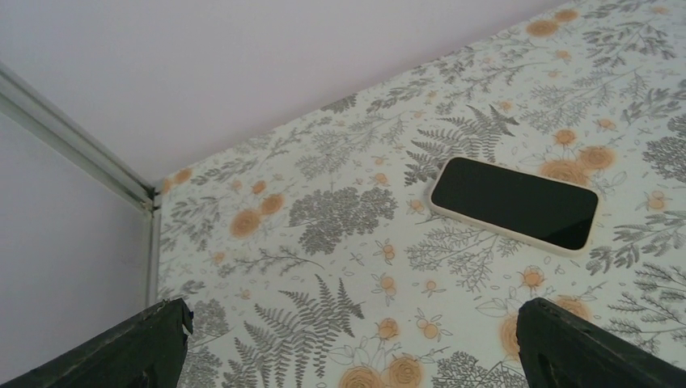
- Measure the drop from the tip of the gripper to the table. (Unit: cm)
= 23.9
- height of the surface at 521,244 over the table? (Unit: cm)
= 0.0
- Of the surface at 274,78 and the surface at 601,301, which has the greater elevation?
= surface at 274,78
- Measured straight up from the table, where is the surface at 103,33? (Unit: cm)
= 20.3
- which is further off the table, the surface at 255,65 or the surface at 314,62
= surface at 255,65
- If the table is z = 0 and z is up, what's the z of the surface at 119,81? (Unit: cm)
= 14.9
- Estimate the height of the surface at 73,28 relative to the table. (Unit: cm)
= 21.9
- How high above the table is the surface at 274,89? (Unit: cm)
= 5.2
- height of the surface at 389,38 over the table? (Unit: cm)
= 5.3
